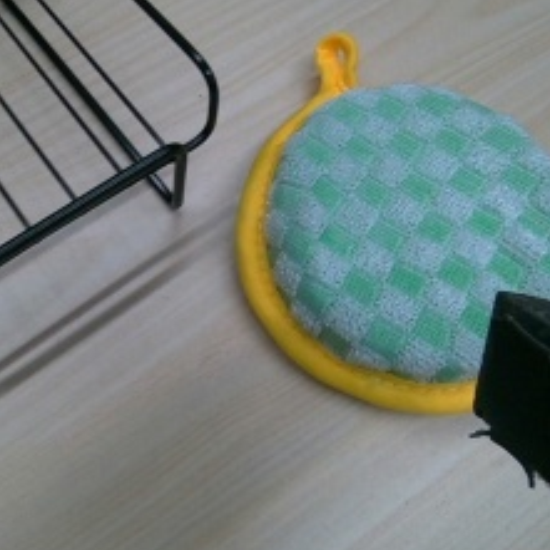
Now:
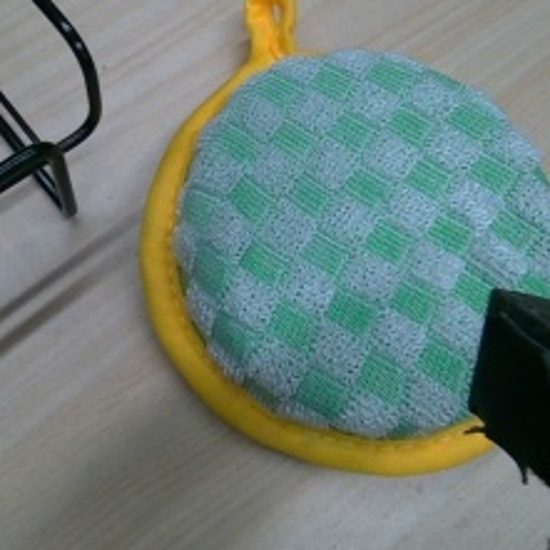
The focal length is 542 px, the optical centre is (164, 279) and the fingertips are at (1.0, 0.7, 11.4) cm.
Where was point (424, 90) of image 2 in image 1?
[462, 115]
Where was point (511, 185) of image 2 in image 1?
[534, 187]
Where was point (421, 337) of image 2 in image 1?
[463, 299]
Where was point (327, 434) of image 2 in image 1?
[386, 378]
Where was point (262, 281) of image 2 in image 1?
[336, 253]
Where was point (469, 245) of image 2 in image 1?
[500, 232]
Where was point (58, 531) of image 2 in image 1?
[166, 451]
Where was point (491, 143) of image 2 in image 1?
[517, 155]
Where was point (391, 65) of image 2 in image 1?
[436, 96]
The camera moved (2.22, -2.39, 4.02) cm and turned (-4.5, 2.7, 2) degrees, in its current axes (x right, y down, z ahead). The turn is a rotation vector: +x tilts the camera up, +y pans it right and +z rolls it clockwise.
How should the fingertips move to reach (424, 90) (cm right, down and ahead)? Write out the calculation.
Same point in image 1: (462, 115)
Lens distortion: small
Corrected for the turn = (462, 115) rotated by (4.5, -2.7, -2) degrees = (431, 62)
Parallax in y = 62 - 90 = -28 px
Pixels from centre = 62 - 279 = -217 px
Depth = (focal length × move down - pixels from centre × move ahead) / parallax = (542 × (-2.39) - (-217) × 4.02) / (-28) = (-1295.38 - (-872.34)) / (-28) = -423.04 / (-28) = 15.1 cm
Right of the camera = (x - centre x) × depth / focal length = (424 - 164) × 15.1 / 542 = 7.2 cm
Down from the camera = (y - centre y) × depth / focal length = (90 - 279) × 15.1 / 542 = -5.3 cm
Offset = (right, down, depth) - fingertips = (7.2, -5.3, 15.1) - (1.0, 0.7, 11.4) = (6.2, -6.0, 3.7) cm
Between the fingers? no
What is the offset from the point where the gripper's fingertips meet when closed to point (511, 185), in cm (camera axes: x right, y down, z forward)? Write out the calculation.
Same point in image 1: (534, 187)
Lens distortion: small
Corrected for the turn = (534, 187) rotated by (4.5, -2.7, -2) degrees = (500, 134)
Parallax in y = 134 - 185 = -51 px
Pixels from centre = 134 - 279 = -145 px
Depth = (focal length × move down - pixels from centre × move ahead) / parallax = (542 × (-2.39) - (-145) × 4.02) / (-51) = (-1295.38 - (-582.9)) / (-51) = -712.48 / (-51) = 14.0 cm
Right of the camera = (x - centre x) × depth / focal length = (511 - 164) × 14.0 / 542 = 9.0 cm
Down from the camera = (y - centre y) × depth / focal length = (185 - 279) × 14.0 / 542 = -2.4 cm
Offset = (right, down, depth) - fingertips = (9.0, -2.4, 14.0) - (1.0, 0.7, 11.4) = (8.0, -3.1, 2.6) cm
Between the fingers? no
